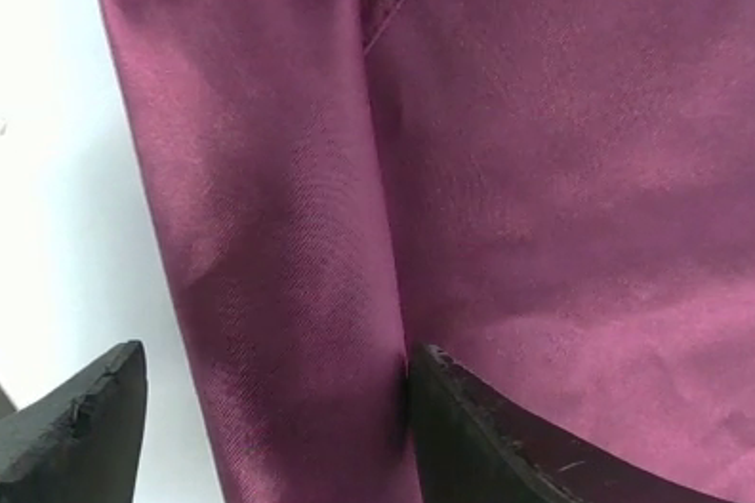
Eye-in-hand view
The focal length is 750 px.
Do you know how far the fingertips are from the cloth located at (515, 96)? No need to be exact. 3 in.
